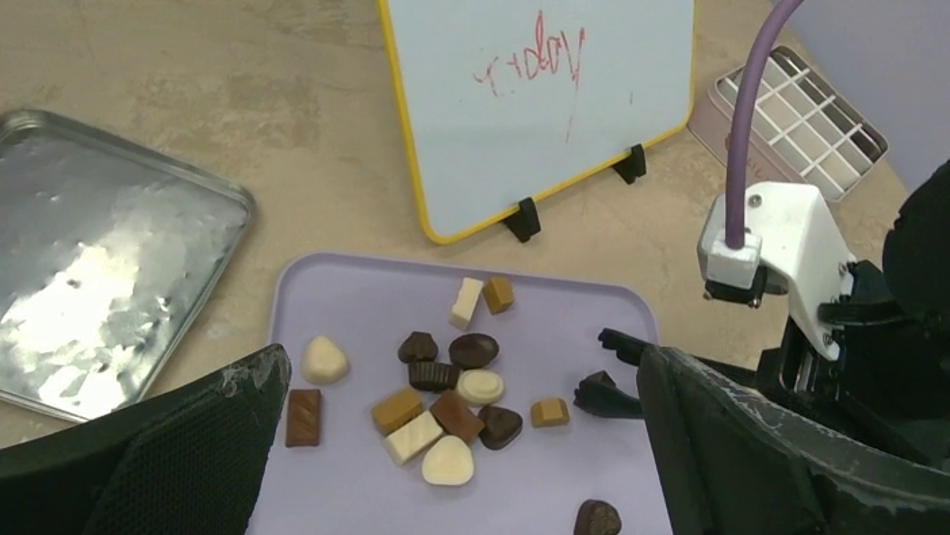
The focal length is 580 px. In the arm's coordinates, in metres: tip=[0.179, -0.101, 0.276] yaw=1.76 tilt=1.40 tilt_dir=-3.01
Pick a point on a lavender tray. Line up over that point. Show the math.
Lavender tray: at (352, 519)
Where the gripper would land: (365, 515)
Gap right in the picture ≈ -0.008 m
Gap up in the picture ≈ -0.003 m
Picture right, in the arm's axes = (cos(yaw), sin(yaw)) = (cos(1.76), sin(1.76)) = (-0.188, 0.982)
Picture up, in the arm's axes = (-sin(yaw), cos(yaw)) = (-0.982, -0.188)
Move = gap right × picture right + gap up × picture up = -0.008 × (-0.188, 0.982) + (-0.003) × (-0.982, -0.188) = (0.004, -0.007) m
Goal = tip + move = (0.179, -0.101) + (0.004, -0.007) = (0.183, -0.108) m
Length of the move = √(0.004² + (-0.007)²) = 0.008 m
Lined up before the move (within 0.02 m)? 0.008 < 0.02, so yes
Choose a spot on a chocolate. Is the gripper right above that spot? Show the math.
Chocolate: at (600, 519)
Where the gripper would land: (365, 515)
Gap right in the picture ≈ 0.155 m
Gap up in the picture ≈ 0.003 m
Picture right, in the arm's axes = (cos(yaw), sin(yaw)) = (cos(1.76), sin(1.76)) = (-0.188, 0.982)
Picture up, in the arm's axes = (-sin(yaw), cos(yaw)) = (-0.982, -0.188)
Move = gap right × picture right + gap up × picture up = 0.155 × (-0.188, 0.982) + 0.003 × (-0.982, -0.188) = (-0.032, 0.152) m
Goal = tip + move = (0.179, -0.101) + (-0.032, 0.152) = (0.147, 0.051) m
Length of the move = √((-0.032)² + 0.152²) = 0.155 m
Lined up (within 0.02 m)? 0.155 ≥ 0.02, so no
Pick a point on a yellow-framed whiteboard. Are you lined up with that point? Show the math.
Yellow-framed whiteboard: at (539, 16)
Where the gripper would land: (365, 515)
Gap right in the picture ≈ 0.072 m
Gap up in the picture ≈ 0.331 m
Picture right, in the arm's axes = (cos(yaw), sin(yaw)) = (cos(1.76), sin(1.76)) = (-0.188, 0.982)
Picture up, in the arm's axes = (-sin(yaw), cos(yaw)) = (-0.982, -0.188)
Move = gap right × picture right + gap up × picture up = 0.072 × (-0.188, 0.982) + 0.331 × (-0.982, -0.188) = (-0.339, 0.008) m
Goal = tip + move = (0.179, -0.101) + (-0.339, 0.008) = (-0.160, -0.093) m
Length of the move = √((-0.339)² + 0.008²) = 0.339 m
Lined up (within 0.02 m)? 0.339 ≥ 0.02, so no
